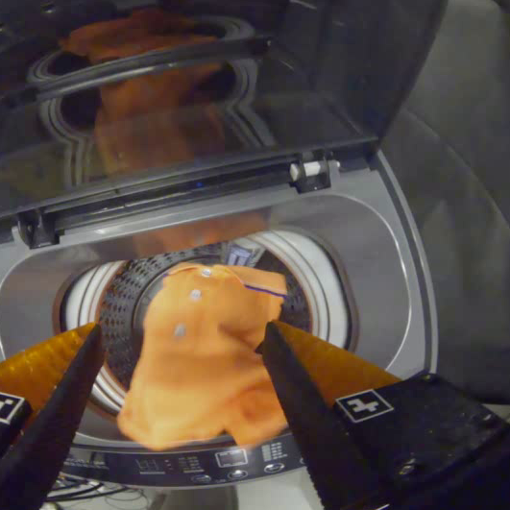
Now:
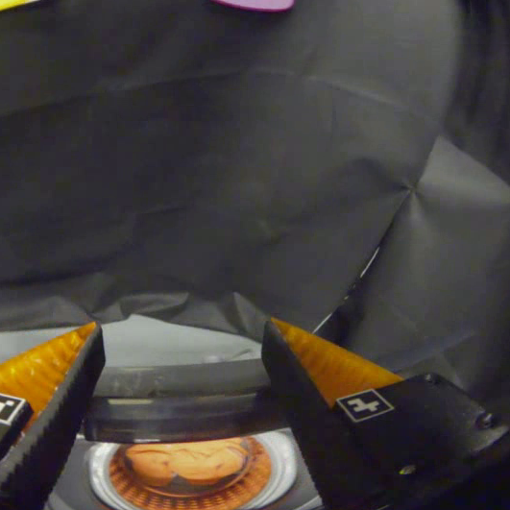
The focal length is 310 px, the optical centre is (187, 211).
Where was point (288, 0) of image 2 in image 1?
out of view
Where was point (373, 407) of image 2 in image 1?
on the gripper
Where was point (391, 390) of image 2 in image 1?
on the gripper
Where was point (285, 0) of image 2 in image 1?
out of view
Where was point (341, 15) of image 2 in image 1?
out of view
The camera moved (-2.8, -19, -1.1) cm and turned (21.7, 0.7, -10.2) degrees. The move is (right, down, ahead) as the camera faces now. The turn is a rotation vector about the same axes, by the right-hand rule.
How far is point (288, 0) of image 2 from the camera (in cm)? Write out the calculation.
Same point in image 1: out of view, so can't triangulate
Depth by eye ≈ 30.0 cm
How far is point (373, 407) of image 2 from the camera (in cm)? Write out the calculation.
Same point in image 1: it moves with the camera, so can't triangulate
Depth by eye ≈ 6.1 cm
